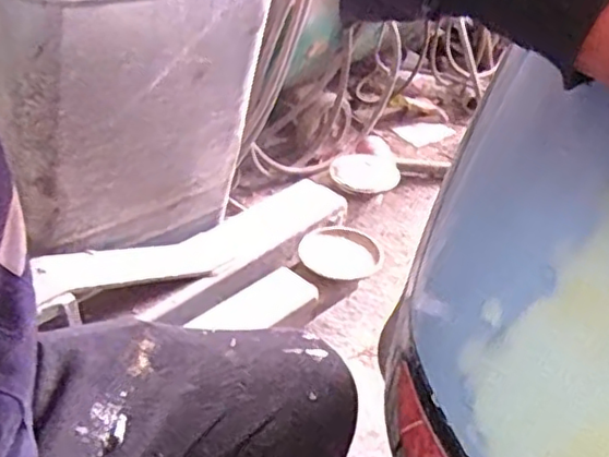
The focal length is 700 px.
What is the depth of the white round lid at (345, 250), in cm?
108.8
